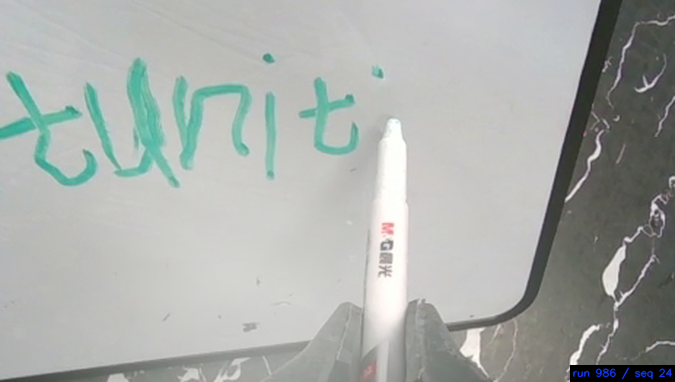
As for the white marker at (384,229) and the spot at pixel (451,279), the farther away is the spot at pixel (451,279).
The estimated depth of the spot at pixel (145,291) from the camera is 23 centimeters.
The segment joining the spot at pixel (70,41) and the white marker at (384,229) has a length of 9 centimeters.
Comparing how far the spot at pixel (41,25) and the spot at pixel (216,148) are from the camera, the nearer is the spot at pixel (41,25).
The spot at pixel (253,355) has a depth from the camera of 26 centimeters.
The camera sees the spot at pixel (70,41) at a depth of 16 centimeters.
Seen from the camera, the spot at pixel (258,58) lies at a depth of 17 centimeters.
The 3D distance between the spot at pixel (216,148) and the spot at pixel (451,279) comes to 10 centimeters.
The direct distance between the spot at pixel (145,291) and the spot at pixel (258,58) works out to 10 centimeters.
